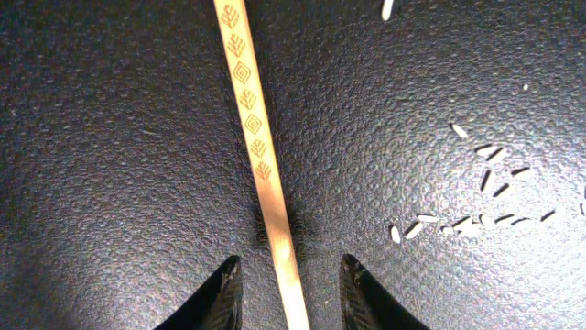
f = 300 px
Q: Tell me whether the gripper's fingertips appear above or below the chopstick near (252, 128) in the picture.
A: The gripper's fingertips appear below the chopstick near (252, 128) in the picture.
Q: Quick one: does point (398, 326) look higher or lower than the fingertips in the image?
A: In the image, point (398, 326) appears lower than the fingertips.
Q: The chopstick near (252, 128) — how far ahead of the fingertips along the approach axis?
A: The chopstick near (252, 128): 1.4 cm.
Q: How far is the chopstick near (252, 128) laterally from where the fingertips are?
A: About 1.1 cm left, I think.
